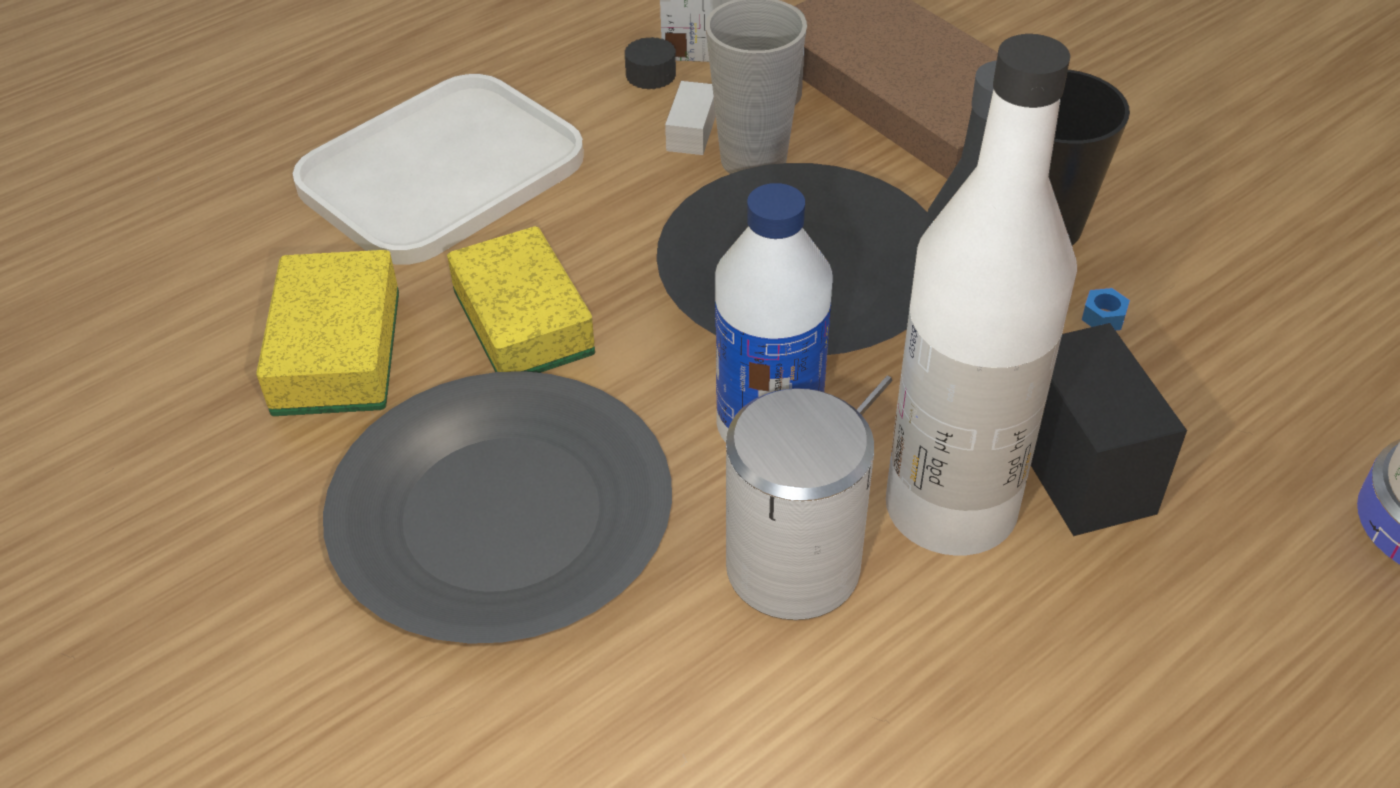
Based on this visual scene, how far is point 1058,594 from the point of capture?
777 mm

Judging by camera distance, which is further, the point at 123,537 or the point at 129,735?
the point at 123,537

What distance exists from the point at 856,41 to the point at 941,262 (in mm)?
471

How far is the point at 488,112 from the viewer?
108.1 cm

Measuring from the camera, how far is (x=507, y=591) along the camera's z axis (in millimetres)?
777

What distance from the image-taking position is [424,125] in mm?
1071

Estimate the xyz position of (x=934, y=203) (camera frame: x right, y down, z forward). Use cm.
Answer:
(12.7, -10.3, 77.5)

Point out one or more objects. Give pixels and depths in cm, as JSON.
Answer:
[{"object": "sponge", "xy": [329, 333], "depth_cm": 87.0}, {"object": "cap", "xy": [650, 63], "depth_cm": 109.1}]

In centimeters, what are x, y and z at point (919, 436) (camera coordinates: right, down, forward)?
(11.4, 2.2, 74.4)

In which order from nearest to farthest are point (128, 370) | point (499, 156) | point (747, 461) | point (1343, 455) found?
1. point (747, 461)
2. point (1343, 455)
3. point (128, 370)
4. point (499, 156)

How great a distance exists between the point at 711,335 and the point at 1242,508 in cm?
33.6

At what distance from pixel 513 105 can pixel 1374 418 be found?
63.8 cm

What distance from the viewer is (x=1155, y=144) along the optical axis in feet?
3.440

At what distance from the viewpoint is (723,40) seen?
99.0 centimetres

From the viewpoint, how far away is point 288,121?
108.2 centimetres

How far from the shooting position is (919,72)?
1.061 m

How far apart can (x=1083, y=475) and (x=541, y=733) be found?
31.9 cm

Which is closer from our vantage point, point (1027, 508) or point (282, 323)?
point (1027, 508)
